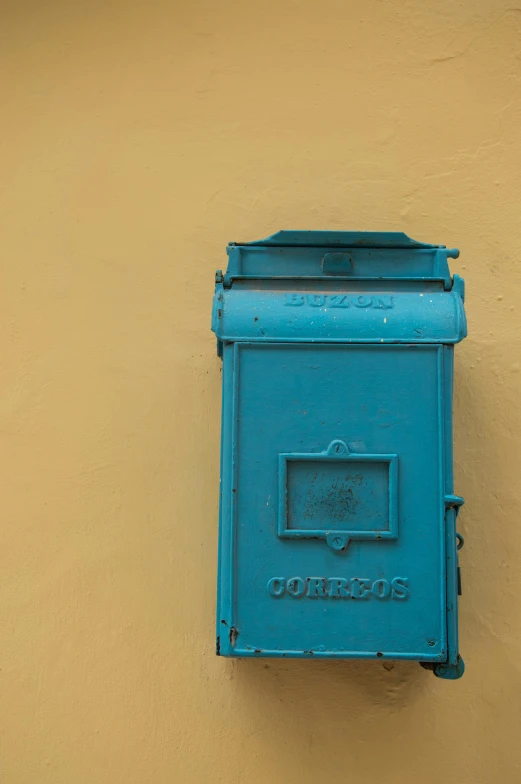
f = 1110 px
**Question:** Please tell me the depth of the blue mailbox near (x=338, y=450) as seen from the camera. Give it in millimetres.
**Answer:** 1252 mm

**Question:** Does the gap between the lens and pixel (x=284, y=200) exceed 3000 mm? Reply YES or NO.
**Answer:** NO

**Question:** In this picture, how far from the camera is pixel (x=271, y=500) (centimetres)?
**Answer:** 125.4 cm

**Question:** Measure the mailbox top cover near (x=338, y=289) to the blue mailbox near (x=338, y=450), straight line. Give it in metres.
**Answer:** 0.200 m

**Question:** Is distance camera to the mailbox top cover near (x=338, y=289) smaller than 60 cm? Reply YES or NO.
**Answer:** NO

